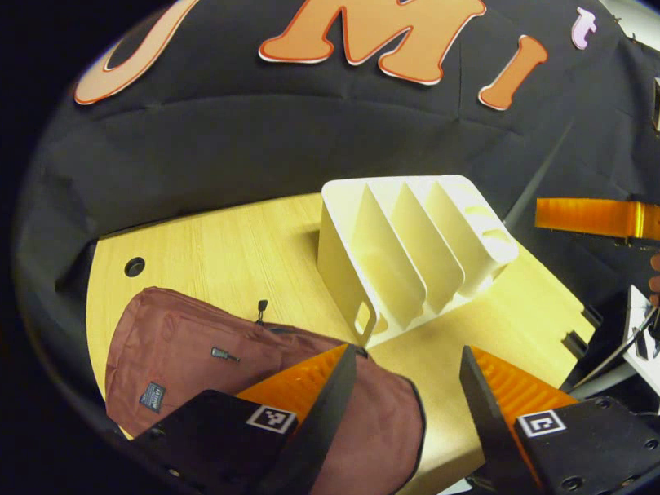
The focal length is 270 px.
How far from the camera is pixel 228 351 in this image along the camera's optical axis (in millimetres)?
304

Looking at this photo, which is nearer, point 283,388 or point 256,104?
point 283,388

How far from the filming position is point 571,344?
348 mm

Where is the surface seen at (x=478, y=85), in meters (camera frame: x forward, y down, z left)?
(0.425, -0.444, -0.307)

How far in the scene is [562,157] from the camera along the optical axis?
2.026 feet

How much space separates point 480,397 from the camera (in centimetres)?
7.7

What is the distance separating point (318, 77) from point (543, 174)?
3.118 ft

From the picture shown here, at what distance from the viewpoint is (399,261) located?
373 mm

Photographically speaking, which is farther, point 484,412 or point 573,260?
point 573,260

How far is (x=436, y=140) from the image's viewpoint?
1.937 ft

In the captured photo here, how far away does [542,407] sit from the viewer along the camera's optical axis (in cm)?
5.1

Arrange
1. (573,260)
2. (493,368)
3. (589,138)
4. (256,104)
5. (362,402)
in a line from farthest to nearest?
(573,260), (589,138), (256,104), (362,402), (493,368)

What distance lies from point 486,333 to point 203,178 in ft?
2.190

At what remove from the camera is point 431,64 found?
36.7 cm

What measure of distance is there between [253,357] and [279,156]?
0.423m

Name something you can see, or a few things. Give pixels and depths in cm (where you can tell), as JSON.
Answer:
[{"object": "white bookshelf", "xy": [414, 246]}, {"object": "dark red schoolbag", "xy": [210, 360], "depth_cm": 28.6}, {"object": "wooden table", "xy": [227, 254], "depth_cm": 50.5}]

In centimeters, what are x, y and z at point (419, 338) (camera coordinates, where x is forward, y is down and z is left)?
(40.2, 17.8, -14.6)

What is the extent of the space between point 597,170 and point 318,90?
933 millimetres
